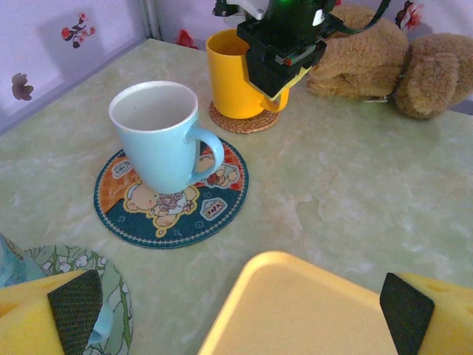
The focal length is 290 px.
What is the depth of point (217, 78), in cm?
36.1
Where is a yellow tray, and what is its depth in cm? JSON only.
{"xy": [286, 307], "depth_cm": 25.3}
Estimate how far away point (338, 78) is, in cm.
44.0
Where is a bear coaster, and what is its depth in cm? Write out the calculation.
Position in the image: (148, 218)
Edges: (95, 205), (247, 188)
Size in pixels = sqrt((247 - 95)^2 + (205 - 188)^2) = 153 px
True size ≈ 17.3 cm
Depth = focal length * true size / size in pixels = 290 * 17.3 / 153 = 32.8 cm
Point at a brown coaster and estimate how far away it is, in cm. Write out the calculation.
Position in the image: (267, 118)
Edges: (210, 114), (272, 125)
Size in pixels = sqrt((272 - 210)^2 + (125 - 114)^2) = 63 px
True size ≈ 9.2 cm
Depth = focal length * true size / size in pixels = 290 * 9.2 / 63 = 42.3 cm
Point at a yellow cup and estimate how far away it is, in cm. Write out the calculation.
Position in the image: (237, 100)
Edges: (206, 46), (262, 110)
Size in pixels = sqrt((262 - 206)^2 + (110 - 46)^2) = 85 px
True size ≈ 10.8 cm
Depth = focal length * true size / size in pixels = 290 * 10.8 / 85 = 36.8 cm
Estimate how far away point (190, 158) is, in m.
0.298
